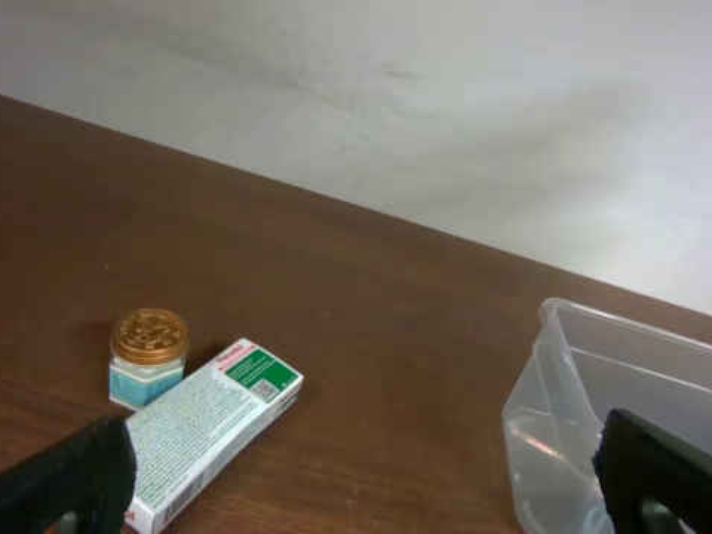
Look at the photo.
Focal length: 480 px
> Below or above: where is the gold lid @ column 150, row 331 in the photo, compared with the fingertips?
Above
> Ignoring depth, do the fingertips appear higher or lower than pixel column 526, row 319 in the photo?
Lower
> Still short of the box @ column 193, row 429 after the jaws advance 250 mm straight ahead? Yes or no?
No
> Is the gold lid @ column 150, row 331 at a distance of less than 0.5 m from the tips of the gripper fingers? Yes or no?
Yes
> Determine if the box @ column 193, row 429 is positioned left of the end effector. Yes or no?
Yes
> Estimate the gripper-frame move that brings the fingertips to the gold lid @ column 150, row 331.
Left: 122 mm, down: 77 mm, forward: 153 mm
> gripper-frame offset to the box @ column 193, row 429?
Left: 91 mm, down: 112 mm, forward: 115 mm
